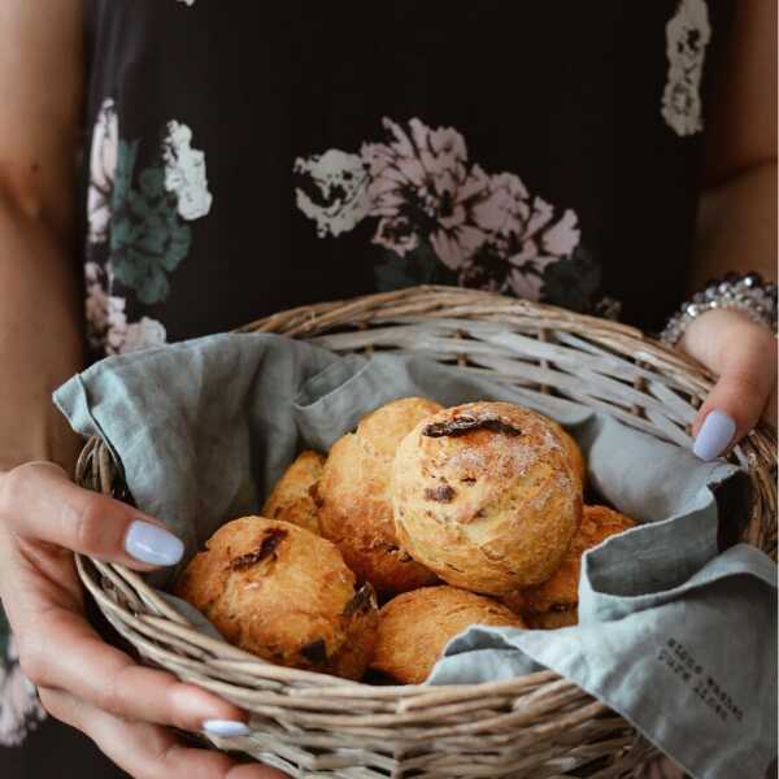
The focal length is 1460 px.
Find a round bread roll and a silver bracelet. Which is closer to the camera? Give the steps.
Round bread roll: at (284, 597), depth ≈ 49.8 cm
Silver bracelet: at (726, 299), depth ≈ 64.4 cm
Depths: 49.8 < 64.4
Closer: round bread roll
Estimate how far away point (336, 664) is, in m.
0.50
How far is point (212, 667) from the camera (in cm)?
45.8
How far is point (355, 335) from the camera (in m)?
0.62
